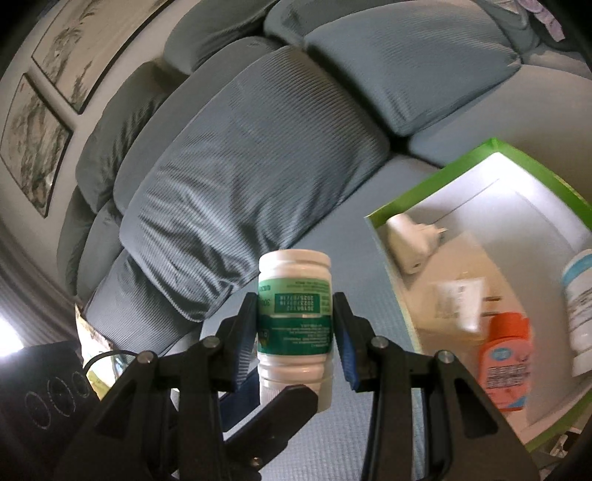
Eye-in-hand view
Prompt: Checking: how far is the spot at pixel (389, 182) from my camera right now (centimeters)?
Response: I'd say 36 centimeters.

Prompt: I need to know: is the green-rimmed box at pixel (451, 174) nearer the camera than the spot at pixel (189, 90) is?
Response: yes

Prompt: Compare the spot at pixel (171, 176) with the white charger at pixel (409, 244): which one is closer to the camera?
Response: The white charger at pixel (409, 244) is in front.

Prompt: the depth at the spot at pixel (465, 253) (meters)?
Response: That's 0.19 meters.

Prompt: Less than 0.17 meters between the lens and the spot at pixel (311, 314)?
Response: yes

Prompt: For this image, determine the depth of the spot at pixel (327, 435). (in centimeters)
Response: That's 17 centimeters.

